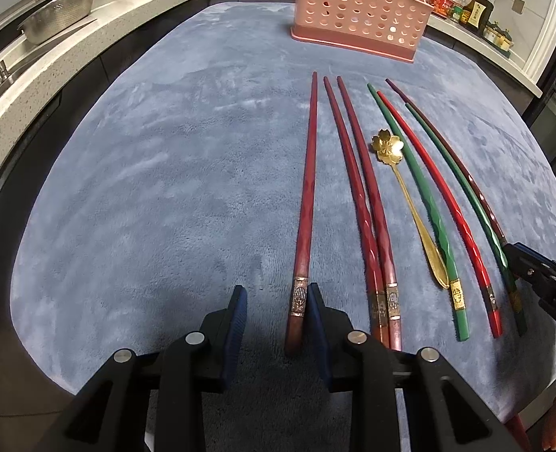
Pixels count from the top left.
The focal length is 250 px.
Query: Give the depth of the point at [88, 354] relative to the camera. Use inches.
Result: 3.8 in
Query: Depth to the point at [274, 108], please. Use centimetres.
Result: 18.4 cm
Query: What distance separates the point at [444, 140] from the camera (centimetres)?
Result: 18.5 cm
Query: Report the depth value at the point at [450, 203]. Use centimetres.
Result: 15.0 cm
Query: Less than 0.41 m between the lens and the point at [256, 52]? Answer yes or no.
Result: Yes
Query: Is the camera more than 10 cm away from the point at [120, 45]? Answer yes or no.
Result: Yes
